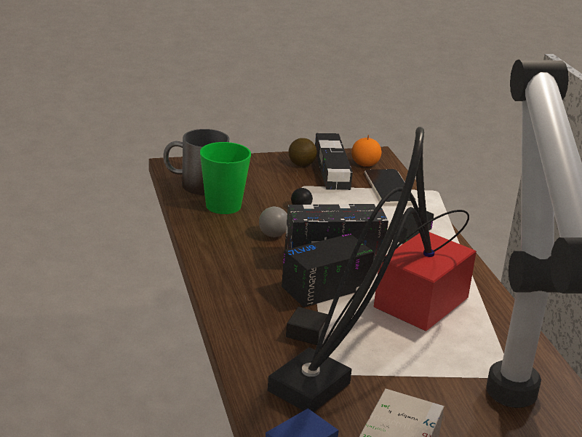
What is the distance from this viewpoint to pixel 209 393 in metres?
2.648

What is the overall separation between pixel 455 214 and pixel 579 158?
256.8cm

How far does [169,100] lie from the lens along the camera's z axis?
4453 mm

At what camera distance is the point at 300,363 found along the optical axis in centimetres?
136.8

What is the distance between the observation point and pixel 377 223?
1.626 metres

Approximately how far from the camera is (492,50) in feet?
17.697

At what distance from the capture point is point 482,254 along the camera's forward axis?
3408 millimetres

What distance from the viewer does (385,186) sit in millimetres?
1925

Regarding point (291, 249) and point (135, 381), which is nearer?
point (291, 249)

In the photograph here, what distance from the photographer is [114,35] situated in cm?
520.6

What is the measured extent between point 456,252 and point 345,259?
17.2 cm

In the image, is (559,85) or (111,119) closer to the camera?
(559,85)

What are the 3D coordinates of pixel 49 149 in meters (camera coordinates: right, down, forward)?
(-0.947, -0.270, 3.921)

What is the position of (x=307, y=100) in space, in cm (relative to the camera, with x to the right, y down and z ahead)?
(7.5, -53.7, 456.3)

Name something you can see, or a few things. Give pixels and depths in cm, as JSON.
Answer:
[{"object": "ball", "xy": [273, 221], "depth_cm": 170.3}, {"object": "cup", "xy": [224, 175], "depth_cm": 175.2}]

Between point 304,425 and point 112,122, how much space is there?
312.1cm

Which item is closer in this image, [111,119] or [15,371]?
[15,371]

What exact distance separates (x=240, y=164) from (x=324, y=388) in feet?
1.796
